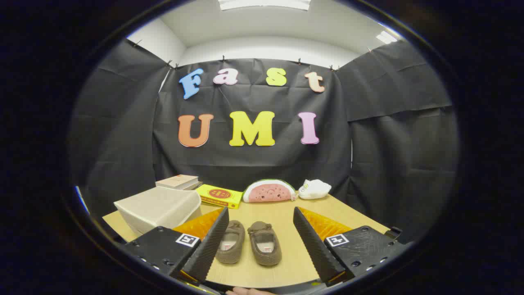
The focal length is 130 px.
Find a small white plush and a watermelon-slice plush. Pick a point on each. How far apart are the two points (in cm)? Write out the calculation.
Small white plush: at (314, 189), depth ≈ 67.6 cm
Watermelon-slice plush: at (269, 190), depth ≈ 68.5 cm
Offset in the image plane ≈ 25.1 cm
Depth offset = 68.5 - 67.6 = 0.9 cm
Total distance = √(offset in the image plane² + depth offset²) = √(25.1² + 0.9²) = 25.1 cm
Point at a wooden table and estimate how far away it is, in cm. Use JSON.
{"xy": [286, 213], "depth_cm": 55.9}
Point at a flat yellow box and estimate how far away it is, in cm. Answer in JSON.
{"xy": [218, 195], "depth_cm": 63.7}
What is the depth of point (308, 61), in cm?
108.3
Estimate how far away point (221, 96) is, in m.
1.025
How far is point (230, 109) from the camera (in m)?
1.023
